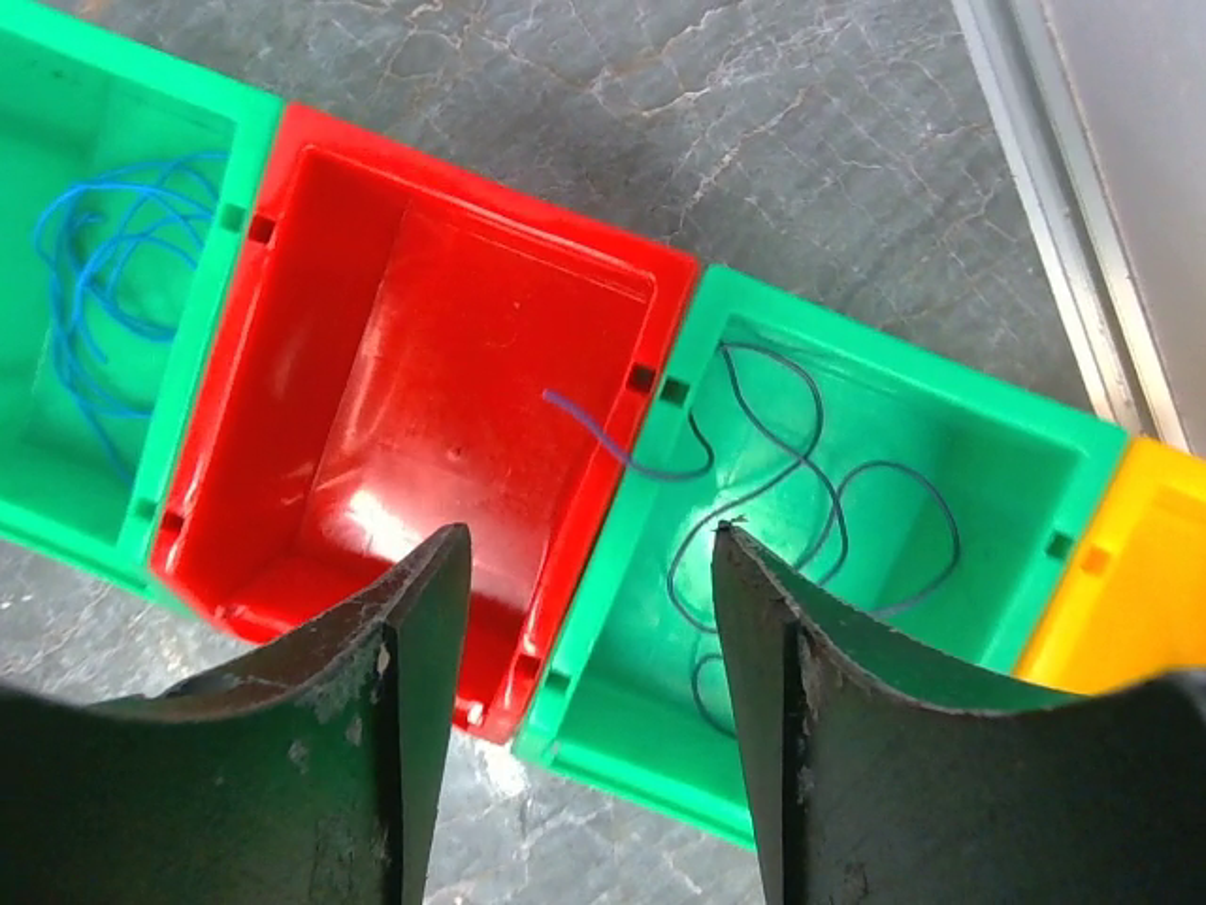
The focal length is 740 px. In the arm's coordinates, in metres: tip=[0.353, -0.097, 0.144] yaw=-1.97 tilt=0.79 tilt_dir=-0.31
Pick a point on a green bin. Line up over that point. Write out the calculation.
Green bin: pixel (1020, 462)
Where the gripper would land: (607, 500)
Gap right in the image ≈ 0.123 m
Gap up in the image ≈ 0.007 m
Image right, in the arm's axes = (cos(yaw), sin(yaw)) = (cos(-1.97), sin(-1.97)) = (-0.389, -0.921)
Image up, in the arm's axes = (-sin(yaw), cos(yaw)) = (0.921, -0.389)
Move = gap right × image right + gap up × image up = 0.123 × (-0.389, -0.921) + 0.007 × (0.921, -0.389) = (-0.041, -0.116) m
New position = tip + move = (0.353, -0.097) + (-0.041, -0.116) = (0.312, -0.213) m
Distance to move = √((-0.041)² + (-0.116)²) = 0.123 m
Lined up already (within 0.02 m)? 0.123 ≥ 0.02, so no
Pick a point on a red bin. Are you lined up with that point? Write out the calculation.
Red bin: pixel (411, 302)
Where the gripper would land: (607, 500)
Gap right in the image ≈ -0.078 m
Gap up in the image ≈ 0.063 m
Image right, in the arm's axes = (cos(yaw), sin(yaw)) = (cos(-1.97), sin(-1.97)) = (-0.389, -0.921)
Image up, in the arm's axes = (-sin(yaw), cos(yaw)) = (0.921, -0.389)
Move = gap right × image right + gap up × image up = -0.078 × (-0.389, -0.921) + 0.063 × (0.921, -0.389) = (0.088, 0.047) m
New position = tip + move = (0.353, -0.097) + (0.088, 0.047) = (0.441, -0.050) m
Distance to move = √(0.088² + 0.047²) = 0.100 m
Lined up (within 0.02 m)? 0.100 ≥ 0.02, so no
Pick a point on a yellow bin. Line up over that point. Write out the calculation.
Yellow bin: pixel (1124, 621)
Where the gripper would land: (607, 500)
Gap right in the image ≈ 0.188 m
Gap up in the image ≈ -0.059 m
Image right, in the arm's axes = (cos(yaw), sin(yaw)) = (cos(-1.97), sin(-1.97)) = (-0.389, -0.921)
Image up, in the arm's axes = (-sin(yaw), cos(yaw)) = (0.921, -0.389)
Move = gap right × image right + gap up × image up = 0.188 × (-0.389, -0.921) + (-0.059) × (0.921, -0.389) = (-0.127, -0.150) m
New position = tip + move = (0.353, -0.097) + (-0.127, -0.150) = (0.226, -0.247) m
Distance to move = √((-0.127)² + (-0.150)²) = 0.197 m
Lined up already (within 0.02 m)? 0.197 ≥ 0.02, so no
